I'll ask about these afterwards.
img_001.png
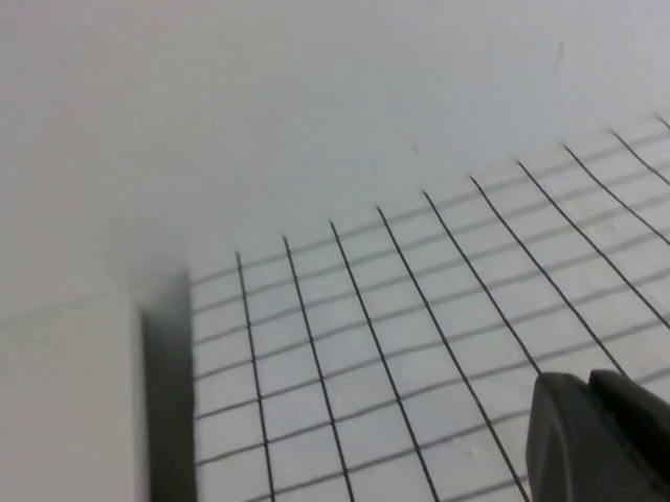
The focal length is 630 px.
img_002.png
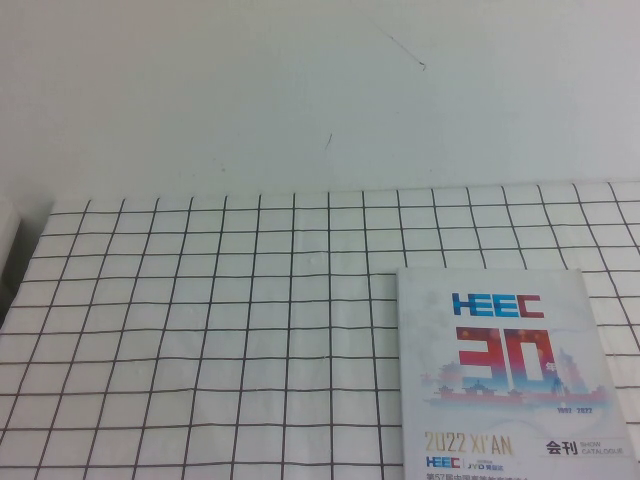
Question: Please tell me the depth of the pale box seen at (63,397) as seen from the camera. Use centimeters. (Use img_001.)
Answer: 52.8

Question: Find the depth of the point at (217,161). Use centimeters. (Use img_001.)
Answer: 56.1

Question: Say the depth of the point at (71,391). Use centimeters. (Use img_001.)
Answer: 53.1

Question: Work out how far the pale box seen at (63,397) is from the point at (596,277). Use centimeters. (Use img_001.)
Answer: 44.2

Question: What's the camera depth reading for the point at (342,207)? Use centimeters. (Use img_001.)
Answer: 62.2

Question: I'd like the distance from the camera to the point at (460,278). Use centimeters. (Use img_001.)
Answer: 53.0

